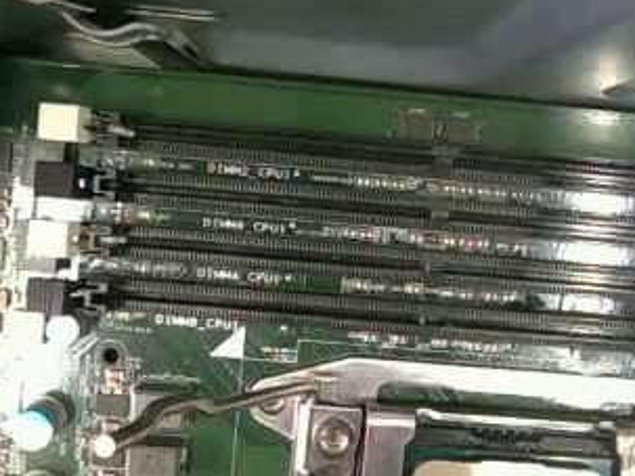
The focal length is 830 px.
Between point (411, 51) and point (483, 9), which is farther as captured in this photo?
point (411, 51)

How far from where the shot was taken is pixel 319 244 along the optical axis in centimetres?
16.4

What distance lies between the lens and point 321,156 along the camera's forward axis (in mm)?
162

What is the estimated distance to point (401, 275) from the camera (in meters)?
0.165

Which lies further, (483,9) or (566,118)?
(566,118)

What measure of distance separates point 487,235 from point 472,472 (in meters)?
0.046

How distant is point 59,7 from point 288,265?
65 mm

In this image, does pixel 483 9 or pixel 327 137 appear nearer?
pixel 483 9

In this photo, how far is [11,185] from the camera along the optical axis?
16.0 cm

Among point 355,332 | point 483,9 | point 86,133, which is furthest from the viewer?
point 355,332

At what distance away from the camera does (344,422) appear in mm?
161

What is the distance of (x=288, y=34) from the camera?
0.148 meters

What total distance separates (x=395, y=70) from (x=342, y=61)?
0.034 ft

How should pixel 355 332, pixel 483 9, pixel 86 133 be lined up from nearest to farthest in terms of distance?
pixel 483 9, pixel 86 133, pixel 355 332

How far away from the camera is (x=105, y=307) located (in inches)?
5.87

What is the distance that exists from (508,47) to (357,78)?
39mm

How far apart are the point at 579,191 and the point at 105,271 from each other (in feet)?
0.307

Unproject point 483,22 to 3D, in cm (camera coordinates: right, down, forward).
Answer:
(2.4, -3.2, 12.2)

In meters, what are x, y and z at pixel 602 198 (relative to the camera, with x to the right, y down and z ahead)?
(0.057, -0.008, 0.166)

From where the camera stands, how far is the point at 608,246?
16.6 cm

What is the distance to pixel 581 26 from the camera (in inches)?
4.54

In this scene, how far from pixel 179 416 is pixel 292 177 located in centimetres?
5.1

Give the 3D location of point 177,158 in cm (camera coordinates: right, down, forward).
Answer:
(-2.7, -1.5, 16.0)
